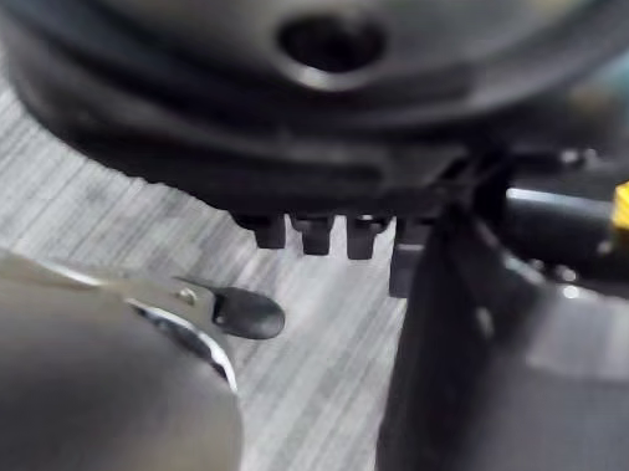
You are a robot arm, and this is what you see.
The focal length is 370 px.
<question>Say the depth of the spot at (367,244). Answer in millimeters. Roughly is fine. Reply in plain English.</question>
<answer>The depth is 116 millimeters.</answer>
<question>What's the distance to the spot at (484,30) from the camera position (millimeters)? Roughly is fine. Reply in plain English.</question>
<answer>It's 42 millimeters away.</answer>
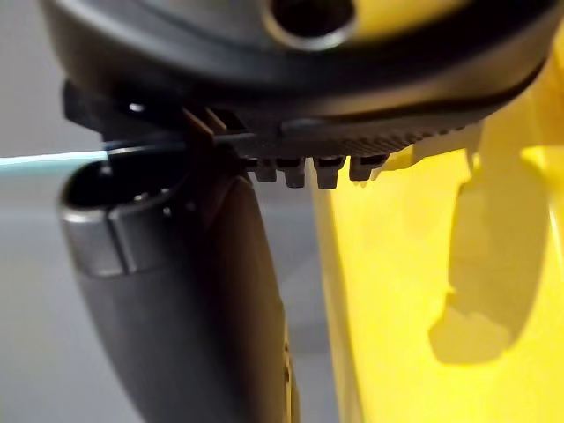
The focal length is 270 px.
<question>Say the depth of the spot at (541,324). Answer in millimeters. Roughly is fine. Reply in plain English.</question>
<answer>The depth is 85 millimeters.</answer>
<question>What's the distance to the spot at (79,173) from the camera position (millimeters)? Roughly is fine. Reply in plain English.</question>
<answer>It's 45 millimeters away.</answer>
